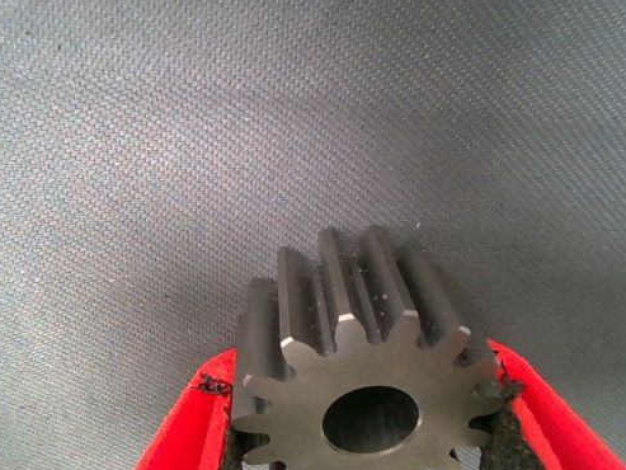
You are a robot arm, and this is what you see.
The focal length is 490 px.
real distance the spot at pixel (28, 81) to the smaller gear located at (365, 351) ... 3in
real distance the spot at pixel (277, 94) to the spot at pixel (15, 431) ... 4in
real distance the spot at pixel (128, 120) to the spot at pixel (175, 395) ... 2in
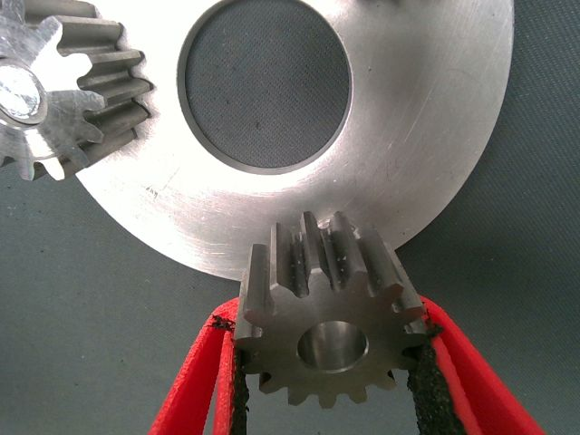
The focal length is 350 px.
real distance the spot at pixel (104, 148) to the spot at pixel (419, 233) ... 4in
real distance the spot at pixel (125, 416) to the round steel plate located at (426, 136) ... 8in
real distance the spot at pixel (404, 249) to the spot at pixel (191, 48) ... 4in
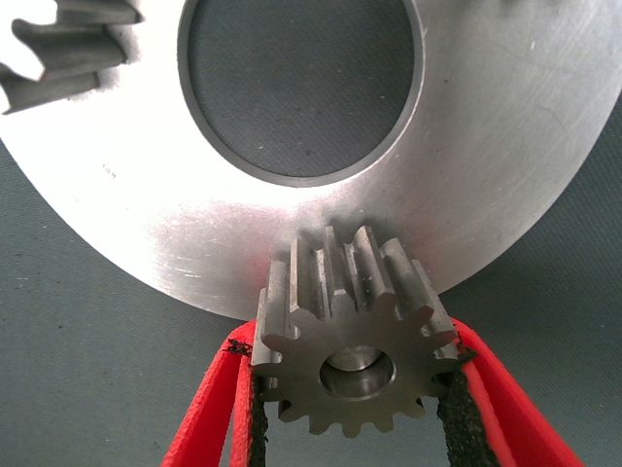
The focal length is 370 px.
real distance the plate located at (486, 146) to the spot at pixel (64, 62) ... 4in
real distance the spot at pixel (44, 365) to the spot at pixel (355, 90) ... 6in
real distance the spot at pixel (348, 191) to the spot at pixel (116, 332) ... 4in
